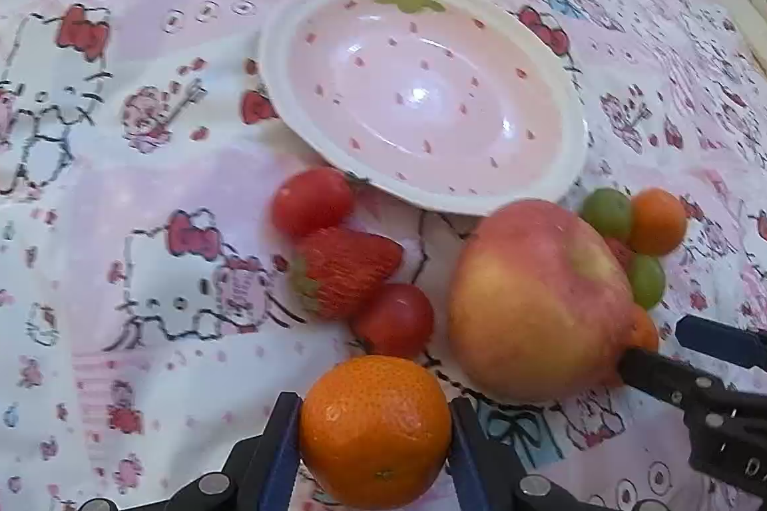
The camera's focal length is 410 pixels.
Operator: Suppose the apple gets packed so it sits right over the strawberry at (338, 265). In the photo, does the apple move left or right?
Robot: Left
Operator: If a hand at the photo's centre retreats from the apple, does it go left or right?
Robot: Left
